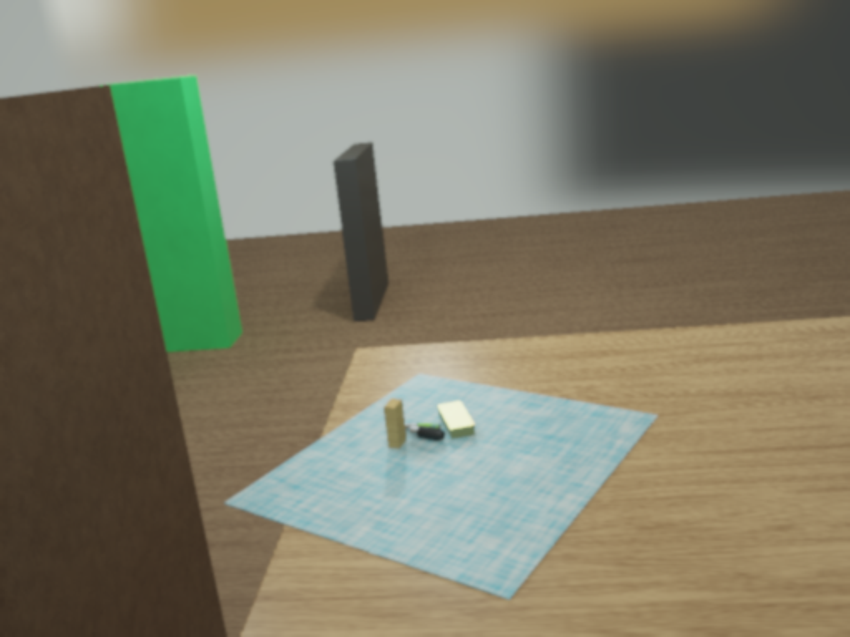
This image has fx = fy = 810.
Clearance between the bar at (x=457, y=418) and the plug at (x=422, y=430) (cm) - 0.6 cm
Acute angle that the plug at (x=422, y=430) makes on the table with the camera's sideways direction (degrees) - 29 deg
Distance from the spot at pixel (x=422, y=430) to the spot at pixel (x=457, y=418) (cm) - 5.0 cm
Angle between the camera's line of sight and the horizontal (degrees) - 19 deg
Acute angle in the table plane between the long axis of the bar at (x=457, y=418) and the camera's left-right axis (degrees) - 78 deg
